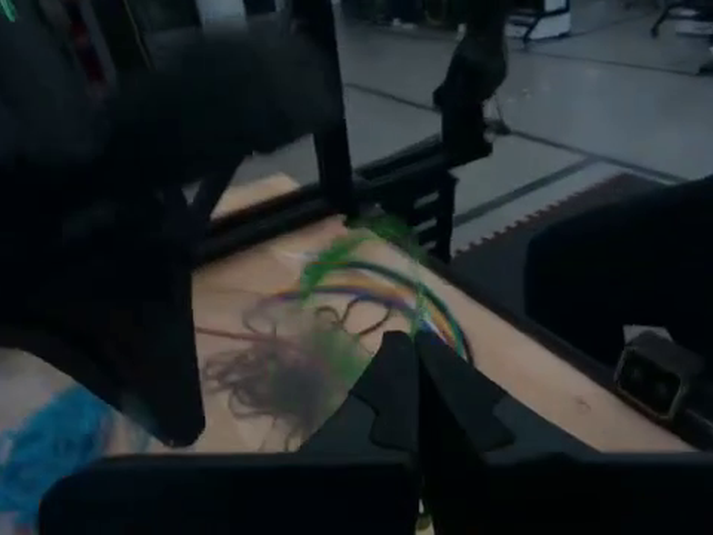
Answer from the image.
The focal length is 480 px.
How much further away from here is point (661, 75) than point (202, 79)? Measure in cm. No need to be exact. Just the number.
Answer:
346
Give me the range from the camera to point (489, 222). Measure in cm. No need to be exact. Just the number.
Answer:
205
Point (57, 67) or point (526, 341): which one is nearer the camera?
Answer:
point (57, 67)
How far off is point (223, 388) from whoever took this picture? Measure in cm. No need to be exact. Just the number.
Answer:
41
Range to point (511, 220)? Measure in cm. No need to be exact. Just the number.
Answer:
204
